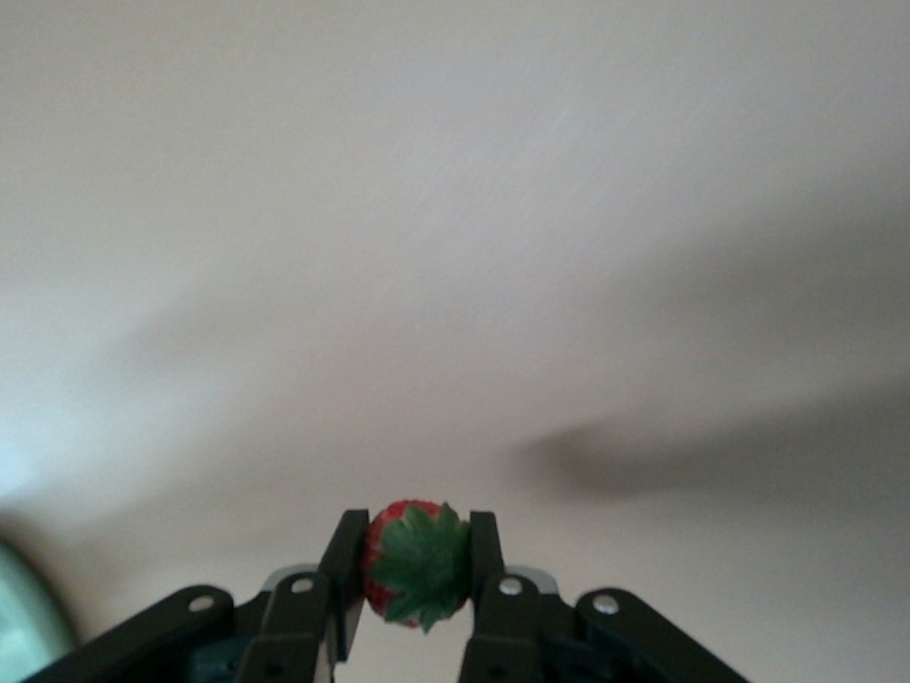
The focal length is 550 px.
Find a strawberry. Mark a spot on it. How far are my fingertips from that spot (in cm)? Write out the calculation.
Where the fingertips would meet: pixel (422, 544), depth ≈ 16.4 cm
Strawberry: pixel (415, 561), depth ≈ 13.9 cm
Forward = object depth - fingertip depth = 13.9 - 16.4 = -2.5 cm
Right of the fingertips ≈ 0.0 cm
Down from the fingertips ≈ -0.5 cm
Total distance = √(forward² + right² + down²) = √((-2.5)² + 0.0² + (-0.5)²) = 2.5 cm
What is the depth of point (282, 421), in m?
0.27
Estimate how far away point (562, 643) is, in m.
0.11
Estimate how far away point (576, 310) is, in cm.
20.5
